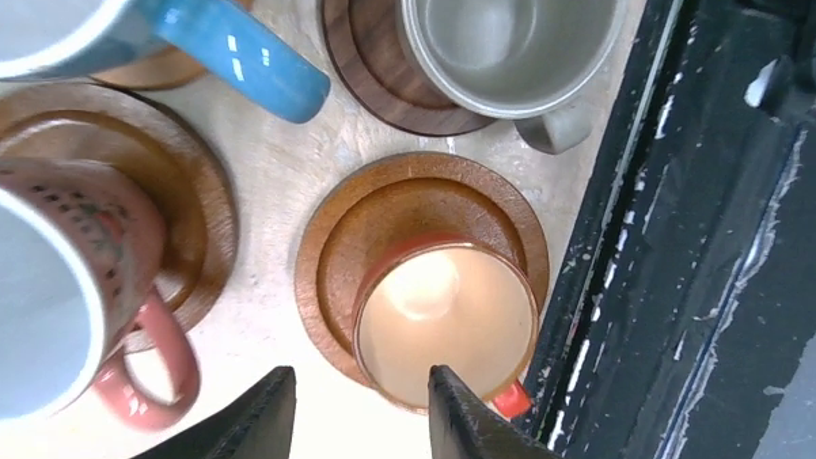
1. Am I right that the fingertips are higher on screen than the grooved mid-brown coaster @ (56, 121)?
no
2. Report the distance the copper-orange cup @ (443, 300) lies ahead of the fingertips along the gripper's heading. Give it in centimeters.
7.0 centimeters
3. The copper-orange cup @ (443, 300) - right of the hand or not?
yes
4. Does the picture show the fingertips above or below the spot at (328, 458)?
above
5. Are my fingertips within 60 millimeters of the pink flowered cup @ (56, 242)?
no
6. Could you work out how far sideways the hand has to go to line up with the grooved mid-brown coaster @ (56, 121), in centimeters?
11.5 centimeters left
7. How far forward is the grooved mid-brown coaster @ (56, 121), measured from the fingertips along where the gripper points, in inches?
3.8 inches
